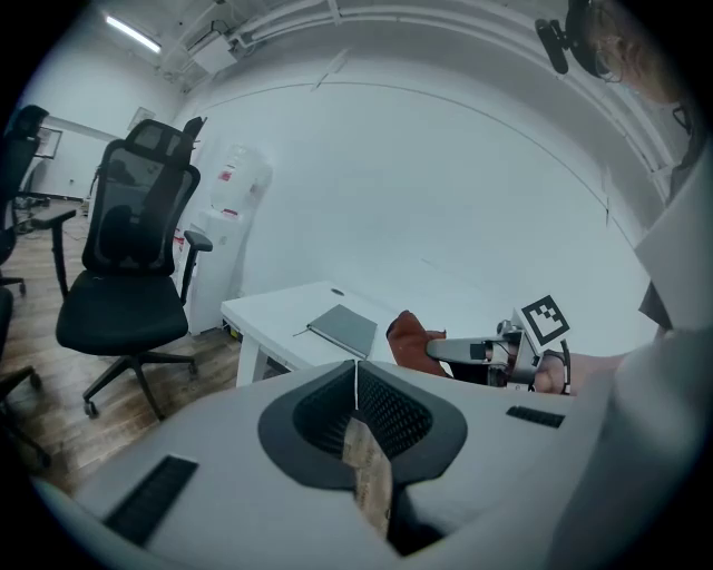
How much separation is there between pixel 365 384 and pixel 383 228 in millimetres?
844

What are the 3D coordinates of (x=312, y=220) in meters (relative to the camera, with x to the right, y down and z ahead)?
(-0.262, -0.362, 0.931)

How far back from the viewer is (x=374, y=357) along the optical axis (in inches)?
14.55

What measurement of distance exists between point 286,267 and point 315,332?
733 millimetres

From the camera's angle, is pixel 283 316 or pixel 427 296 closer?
pixel 283 316

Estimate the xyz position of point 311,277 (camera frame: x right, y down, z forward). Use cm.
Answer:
(-26.4, -3.0, 94.6)

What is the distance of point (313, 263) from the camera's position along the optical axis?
94.0cm

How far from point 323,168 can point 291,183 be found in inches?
9.11

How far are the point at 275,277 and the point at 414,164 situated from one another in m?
1.065

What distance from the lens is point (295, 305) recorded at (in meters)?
0.456

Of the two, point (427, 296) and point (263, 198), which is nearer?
point (427, 296)

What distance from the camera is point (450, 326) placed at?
80.9 cm

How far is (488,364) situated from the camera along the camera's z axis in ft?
0.547

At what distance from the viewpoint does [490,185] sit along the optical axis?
710 millimetres

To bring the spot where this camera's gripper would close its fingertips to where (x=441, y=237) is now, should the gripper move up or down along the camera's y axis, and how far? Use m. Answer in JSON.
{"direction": "up", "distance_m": 0.286}

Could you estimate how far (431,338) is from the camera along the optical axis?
0.756ft

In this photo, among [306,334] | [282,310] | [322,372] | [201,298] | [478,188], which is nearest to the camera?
[322,372]

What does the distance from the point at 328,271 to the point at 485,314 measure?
0.893m

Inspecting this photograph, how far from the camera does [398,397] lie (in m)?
0.069

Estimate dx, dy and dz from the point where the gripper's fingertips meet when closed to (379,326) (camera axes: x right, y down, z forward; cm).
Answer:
(6.9, 10.2, 46.9)

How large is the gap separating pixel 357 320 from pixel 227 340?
118.8 centimetres

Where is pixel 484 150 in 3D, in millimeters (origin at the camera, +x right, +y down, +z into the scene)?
(745, -780, 694)

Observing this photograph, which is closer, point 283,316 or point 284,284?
point 283,316

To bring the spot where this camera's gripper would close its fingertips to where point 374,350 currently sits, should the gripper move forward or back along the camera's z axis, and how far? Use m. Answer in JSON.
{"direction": "forward", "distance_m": 0.298}

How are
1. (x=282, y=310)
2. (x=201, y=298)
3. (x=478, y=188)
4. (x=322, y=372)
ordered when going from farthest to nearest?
(x=201, y=298), (x=478, y=188), (x=282, y=310), (x=322, y=372)

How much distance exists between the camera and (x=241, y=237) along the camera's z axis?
1011mm

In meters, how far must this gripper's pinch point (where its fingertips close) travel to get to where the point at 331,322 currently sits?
0.333
